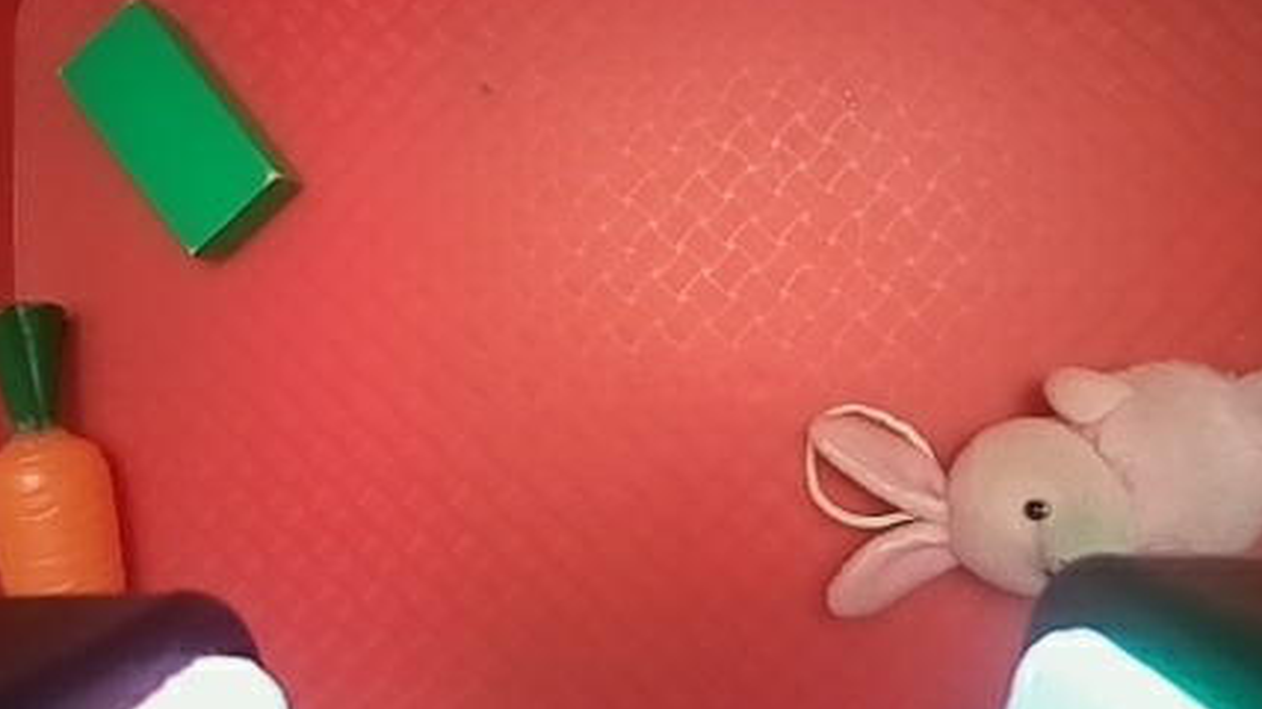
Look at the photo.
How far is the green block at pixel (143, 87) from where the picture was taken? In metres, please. The distance from the camera to the green block at pixel (143, 87) is 0.264 metres.
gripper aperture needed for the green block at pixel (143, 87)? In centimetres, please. The green block at pixel (143, 87) is roughly 3.7 centimetres across.
